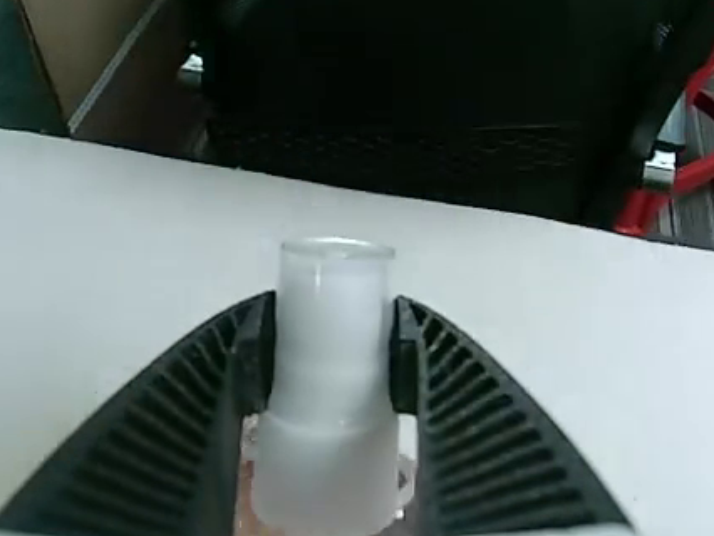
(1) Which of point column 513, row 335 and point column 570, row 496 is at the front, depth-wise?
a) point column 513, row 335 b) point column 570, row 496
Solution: b) point column 570, row 496
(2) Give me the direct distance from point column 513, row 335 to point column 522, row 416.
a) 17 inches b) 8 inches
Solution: a) 17 inches
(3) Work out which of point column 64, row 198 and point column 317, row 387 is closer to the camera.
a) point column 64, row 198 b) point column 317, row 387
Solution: b) point column 317, row 387
